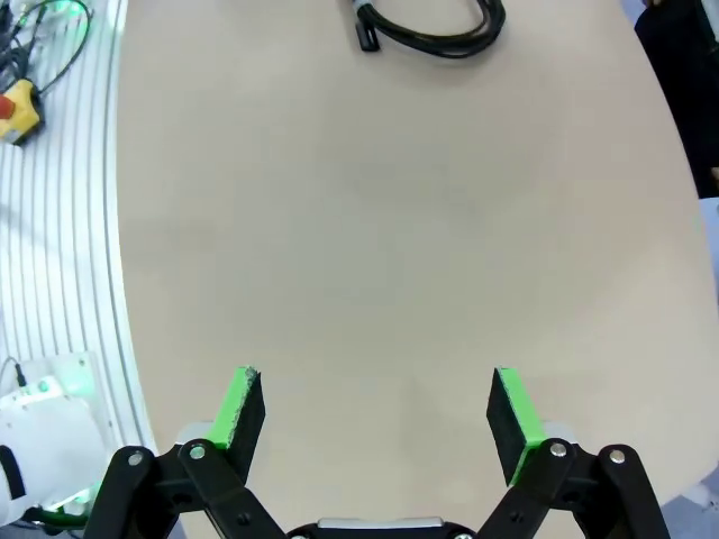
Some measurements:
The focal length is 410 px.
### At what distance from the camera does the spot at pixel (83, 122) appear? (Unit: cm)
48.3 cm

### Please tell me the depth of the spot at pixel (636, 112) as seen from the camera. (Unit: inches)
13.4 in

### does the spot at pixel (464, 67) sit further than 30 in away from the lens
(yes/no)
no

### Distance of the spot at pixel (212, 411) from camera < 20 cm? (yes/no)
no

